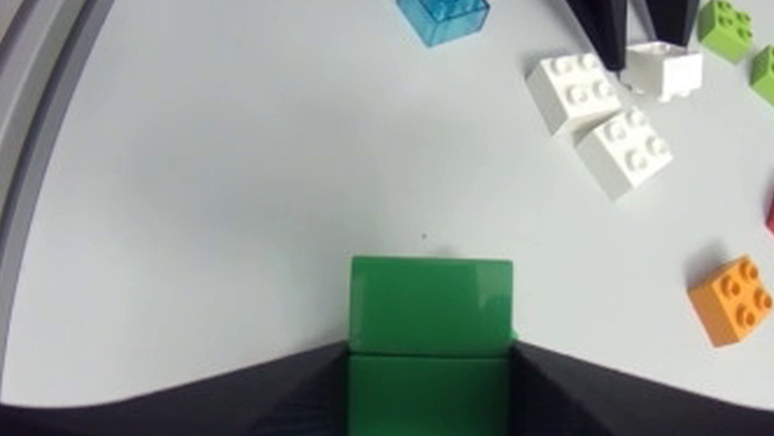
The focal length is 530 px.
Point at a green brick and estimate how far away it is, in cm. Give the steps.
Location: (432, 339)
Endpoints: (350, 307), (511, 307)
Size in the image = 511 - 350 = 161 px
Physical size ≈ 3.1 cm
Distance from the camera = focal length * physical size / size in the image = 530 * 3.1 / 161 = 10.2 cm
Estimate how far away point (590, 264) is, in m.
0.222
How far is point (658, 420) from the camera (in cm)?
5.3
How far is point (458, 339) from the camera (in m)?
0.099
